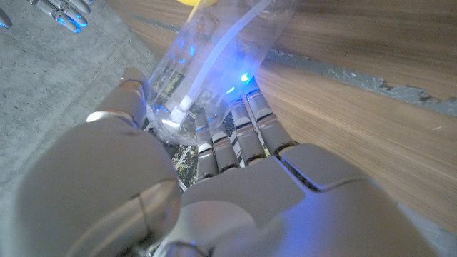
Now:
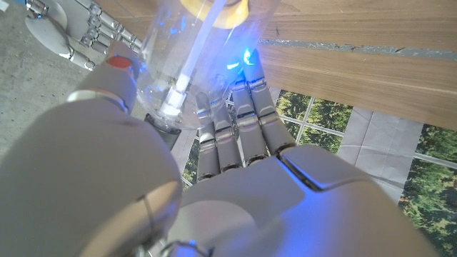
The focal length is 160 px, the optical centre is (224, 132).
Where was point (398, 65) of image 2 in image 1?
out of view
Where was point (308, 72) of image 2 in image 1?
[314, 117]
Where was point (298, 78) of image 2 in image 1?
[298, 121]
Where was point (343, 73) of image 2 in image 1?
[372, 136]
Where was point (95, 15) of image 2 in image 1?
out of view
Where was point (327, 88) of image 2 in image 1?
[336, 148]
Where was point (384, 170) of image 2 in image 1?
out of view
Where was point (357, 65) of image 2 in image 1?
[409, 132]
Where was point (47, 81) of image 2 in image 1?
out of view
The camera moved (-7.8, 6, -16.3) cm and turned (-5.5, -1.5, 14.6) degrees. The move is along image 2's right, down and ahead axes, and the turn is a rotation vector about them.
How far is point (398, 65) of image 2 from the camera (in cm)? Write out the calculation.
In image 1: out of view, so can't triangulate
Depth by eye ≈ 27.7 cm
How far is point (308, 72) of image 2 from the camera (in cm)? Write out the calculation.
In image 1: (314, 117)
Lens distortion: small, but non-square pixels can throw off triangulation
Depth by eye ≈ 42.2 cm
